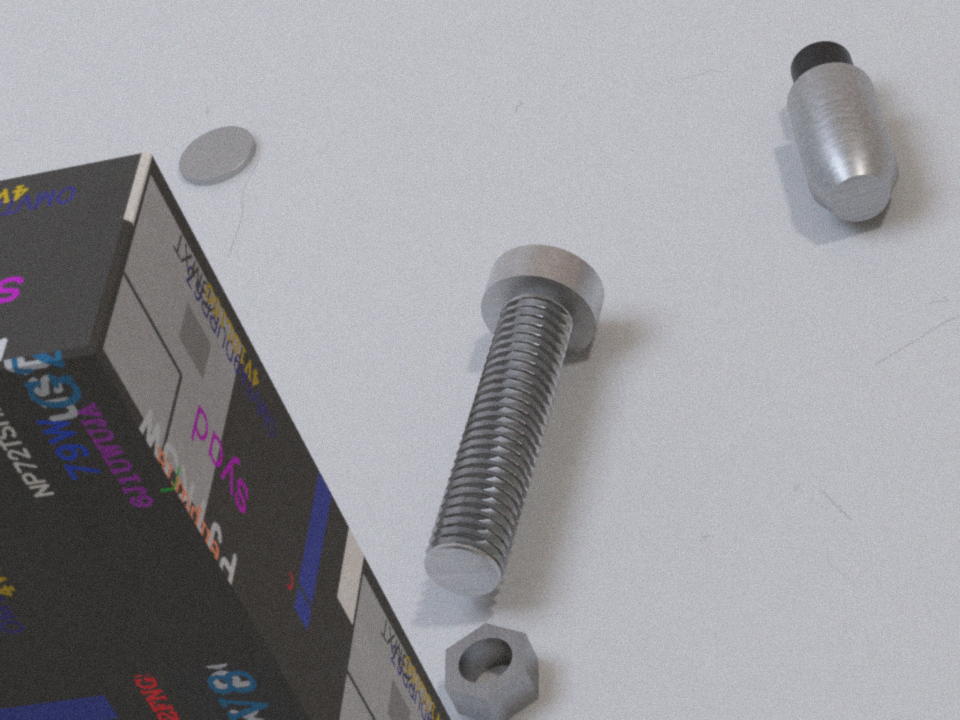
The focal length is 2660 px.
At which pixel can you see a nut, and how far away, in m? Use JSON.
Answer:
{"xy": [487, 656], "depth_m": 0.509}

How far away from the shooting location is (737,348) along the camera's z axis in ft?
1.81

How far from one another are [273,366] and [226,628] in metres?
0.23

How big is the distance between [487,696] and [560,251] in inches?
4.15

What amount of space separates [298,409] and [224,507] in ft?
0.73

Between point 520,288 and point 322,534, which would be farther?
point 520,288

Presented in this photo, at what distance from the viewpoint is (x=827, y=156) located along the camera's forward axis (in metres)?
0.56

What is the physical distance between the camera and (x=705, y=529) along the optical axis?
0.52 metres

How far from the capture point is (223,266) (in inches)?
24.63

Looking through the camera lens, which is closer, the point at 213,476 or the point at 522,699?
the point at 213,476

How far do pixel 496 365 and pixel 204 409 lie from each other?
0.19 m

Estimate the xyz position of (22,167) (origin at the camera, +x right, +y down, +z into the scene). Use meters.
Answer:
(-0.117, -0.049, 0.681)

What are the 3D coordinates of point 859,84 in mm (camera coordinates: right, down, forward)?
(82, -59, 572)

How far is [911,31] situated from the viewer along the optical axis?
606 mm

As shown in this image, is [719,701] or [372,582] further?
[719,701]

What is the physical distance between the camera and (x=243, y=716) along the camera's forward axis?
1.236ft

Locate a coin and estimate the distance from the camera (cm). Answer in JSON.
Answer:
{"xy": [217, 155], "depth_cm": 65.4}

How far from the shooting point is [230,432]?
1.195ft

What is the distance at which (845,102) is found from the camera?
56.6cm
